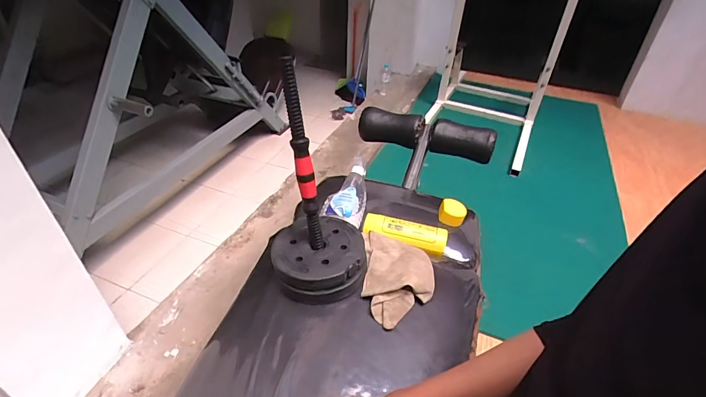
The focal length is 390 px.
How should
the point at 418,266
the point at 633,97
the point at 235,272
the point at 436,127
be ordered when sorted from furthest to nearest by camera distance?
the point at 633,97 > the point at 235,272 > the point at 436,127 > the point at 418,266

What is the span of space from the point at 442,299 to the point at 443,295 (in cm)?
1.1

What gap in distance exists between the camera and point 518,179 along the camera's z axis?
2.166m

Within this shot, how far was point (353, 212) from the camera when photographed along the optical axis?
86.6 centimetres

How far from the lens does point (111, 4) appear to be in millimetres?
1832

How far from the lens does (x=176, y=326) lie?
4.287ft

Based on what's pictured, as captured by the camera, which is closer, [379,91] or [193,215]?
[193,215]

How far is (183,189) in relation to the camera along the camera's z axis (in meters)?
2.273

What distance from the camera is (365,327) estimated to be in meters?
0.646

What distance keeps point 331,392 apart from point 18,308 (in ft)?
2.600

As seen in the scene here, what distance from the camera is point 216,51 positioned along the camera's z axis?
78.97 inches

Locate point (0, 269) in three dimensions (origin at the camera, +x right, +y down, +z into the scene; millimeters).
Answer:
(-753, 152, 823)

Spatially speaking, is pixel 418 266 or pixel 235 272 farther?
pixel 235 272

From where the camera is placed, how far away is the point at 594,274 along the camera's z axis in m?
2.259

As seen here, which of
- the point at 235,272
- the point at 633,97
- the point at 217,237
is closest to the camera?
the point at 235,272

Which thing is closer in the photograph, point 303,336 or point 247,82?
point 303,336

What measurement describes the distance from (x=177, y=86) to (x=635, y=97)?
2.860m

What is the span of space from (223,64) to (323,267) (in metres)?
1.758

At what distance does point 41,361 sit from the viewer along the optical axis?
981 mm

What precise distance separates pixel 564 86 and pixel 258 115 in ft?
6.290

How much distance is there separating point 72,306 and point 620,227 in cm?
268.8

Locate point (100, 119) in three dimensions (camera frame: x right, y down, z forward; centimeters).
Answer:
(-102.9, -32.2, 156.7)

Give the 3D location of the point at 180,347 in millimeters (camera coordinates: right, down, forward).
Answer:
(-560, 482, 1252)
